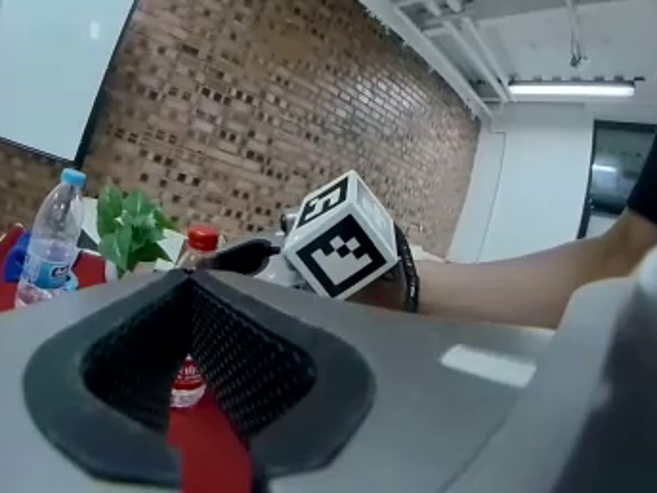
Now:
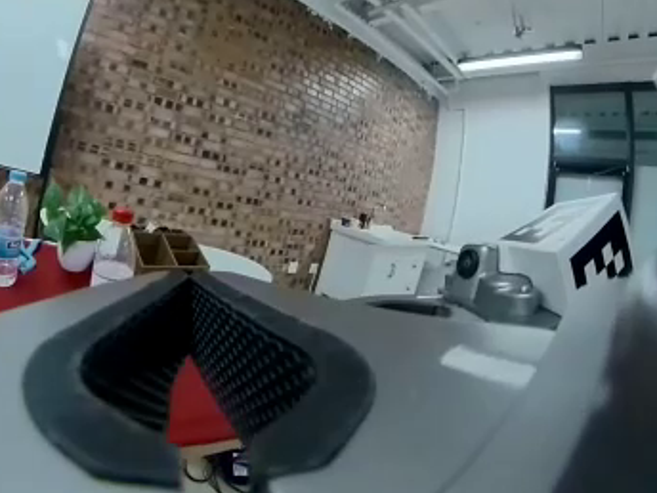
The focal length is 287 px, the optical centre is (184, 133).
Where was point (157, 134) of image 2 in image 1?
[201, 128]
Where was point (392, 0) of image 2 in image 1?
[453, 12]
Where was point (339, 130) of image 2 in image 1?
[385, 142]
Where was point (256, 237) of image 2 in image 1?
hidden
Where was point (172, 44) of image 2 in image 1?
[226, 32]
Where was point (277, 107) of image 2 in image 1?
[328, 112]
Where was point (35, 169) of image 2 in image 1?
[69, 155]
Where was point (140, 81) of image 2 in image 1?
[189, 68]
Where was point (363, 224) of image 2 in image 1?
hidden
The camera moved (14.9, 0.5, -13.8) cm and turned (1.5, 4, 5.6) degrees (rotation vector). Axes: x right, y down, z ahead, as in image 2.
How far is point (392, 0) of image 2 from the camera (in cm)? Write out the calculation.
In image 1: (453, 12)
Lens distortion: too large to triangulate
Depth by eye ≈ 197.7 cm
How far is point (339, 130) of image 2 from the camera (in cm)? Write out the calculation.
In image 1: (385, 142)
Lens distortion: too large to triangulate
Depth by eye ≈ 227.0 cm
